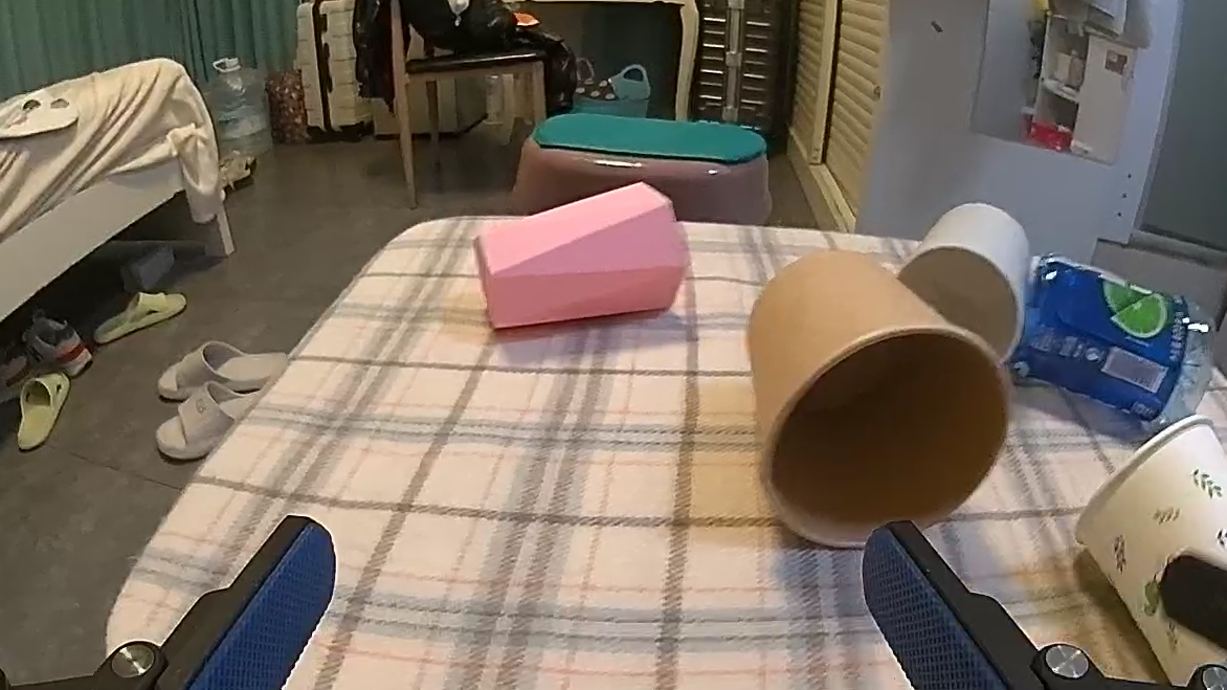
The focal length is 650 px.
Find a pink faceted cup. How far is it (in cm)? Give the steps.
Position in the image: (578, 269)
Edge pixels: (482, 283), (687, 239)
Size in pixels = √((687 − 482)² + (283 − 239)²) = 210 px
True size ≈ 10.5 cm
Distance = focal length × true size ÷ size in pixels = 650 × 10.5 ÷ 210 = 32.5 cm
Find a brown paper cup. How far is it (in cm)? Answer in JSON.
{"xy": [872, 399], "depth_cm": 25.8}
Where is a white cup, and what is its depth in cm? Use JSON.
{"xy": [972, 274], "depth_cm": 26.9}
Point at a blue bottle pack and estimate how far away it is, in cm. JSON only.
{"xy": [1108, 337], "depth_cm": 24.2}
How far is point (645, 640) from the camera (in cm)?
18.4
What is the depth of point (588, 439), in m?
0.263
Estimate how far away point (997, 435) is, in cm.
18.8
